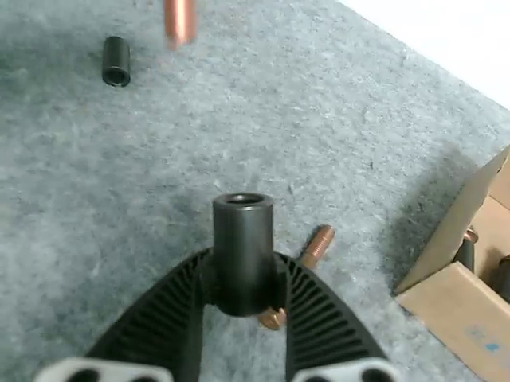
[INFO] object width the black sleeve: 0.020 m
[INFO] the black sleeve camera distance: 0.110 m
[INFO] the black sleeve tip-to-tip length: 0.039 m
